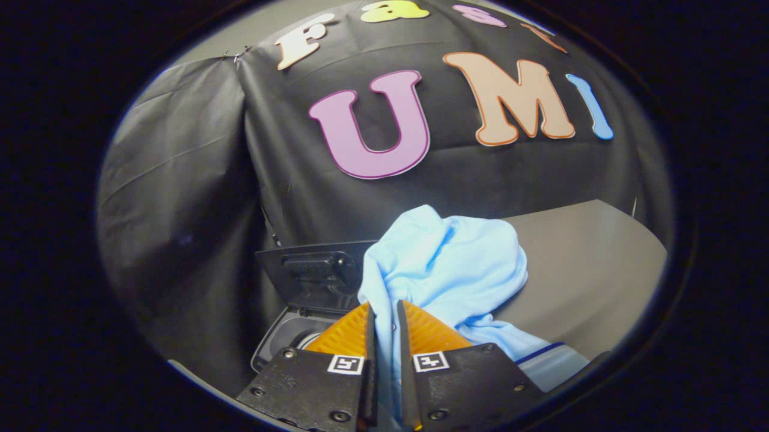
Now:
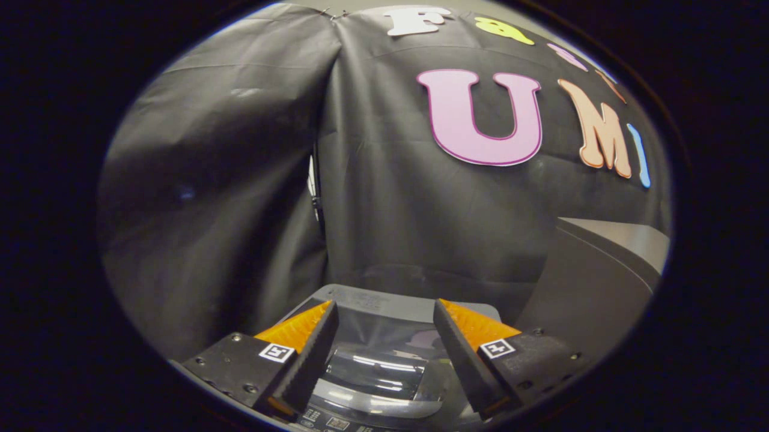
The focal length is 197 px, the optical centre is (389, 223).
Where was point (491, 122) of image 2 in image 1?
[378, 135]
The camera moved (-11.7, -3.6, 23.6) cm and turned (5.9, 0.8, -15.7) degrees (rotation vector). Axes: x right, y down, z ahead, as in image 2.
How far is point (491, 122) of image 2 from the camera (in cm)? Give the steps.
In image 1: (378, 135)
Lens distortion: too large to triangulate
Estimated depth ≈ 19.9 cm
